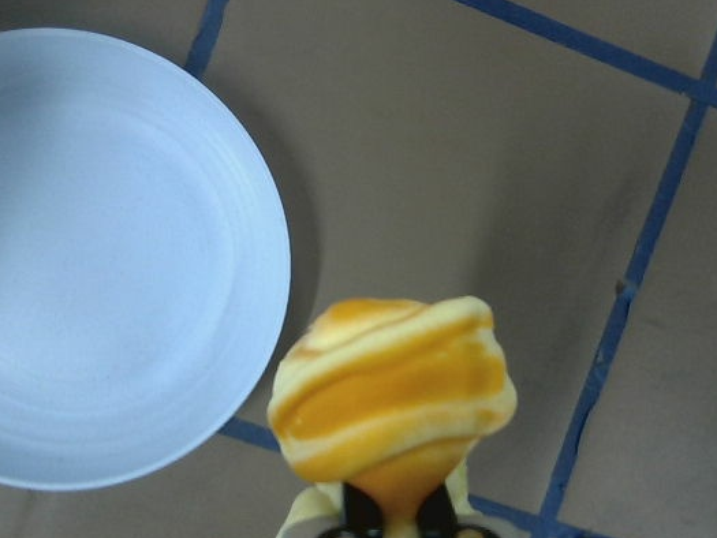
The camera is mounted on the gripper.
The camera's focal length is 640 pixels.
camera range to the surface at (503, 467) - 33.7 cm
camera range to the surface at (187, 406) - 30.2 cm
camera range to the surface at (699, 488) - 35.1 cm
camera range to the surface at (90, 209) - 30.1 cm
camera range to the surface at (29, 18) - 29.2 cm
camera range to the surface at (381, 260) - 32.1 cm
